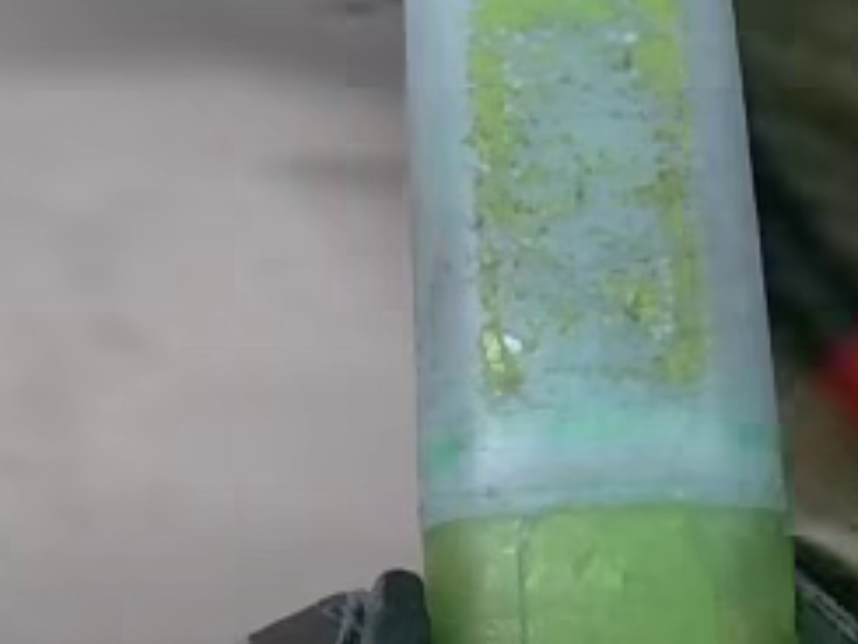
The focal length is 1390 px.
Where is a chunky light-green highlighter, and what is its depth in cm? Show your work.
Pixel: (597, 271)
Opposite edges: (418, 357), (768, 335)
Span in pixels = √((768 − 418)² + (357 − 335)²) = 351 px
True span ≈ 2.5 cm
Distance from the camera = focal length × true span ÷ span in pixels = 1390 × 2.5 ÷ 351 = 9.9 cm
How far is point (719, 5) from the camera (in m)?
0.10
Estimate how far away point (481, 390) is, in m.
0.10
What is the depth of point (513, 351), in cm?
9.5
